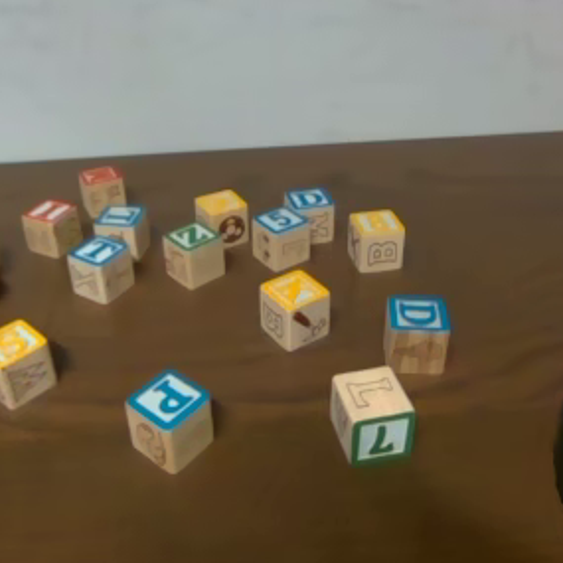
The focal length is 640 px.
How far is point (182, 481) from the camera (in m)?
0.298
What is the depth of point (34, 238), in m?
0.468
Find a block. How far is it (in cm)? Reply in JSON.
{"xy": [168, 405], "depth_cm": 29.5}
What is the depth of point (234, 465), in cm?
30.3
